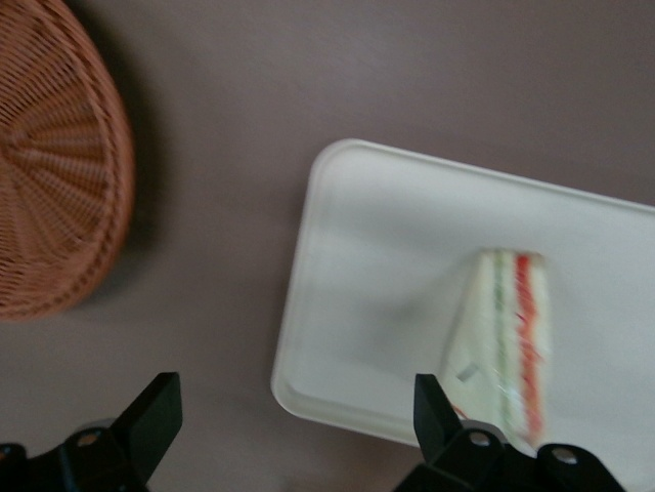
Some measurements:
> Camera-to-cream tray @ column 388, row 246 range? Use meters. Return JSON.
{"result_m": 0.334}
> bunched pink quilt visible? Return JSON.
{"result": false}
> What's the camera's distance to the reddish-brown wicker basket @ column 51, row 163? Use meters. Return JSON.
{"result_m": 0.331}
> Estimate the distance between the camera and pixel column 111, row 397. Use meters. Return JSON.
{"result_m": 0.417}
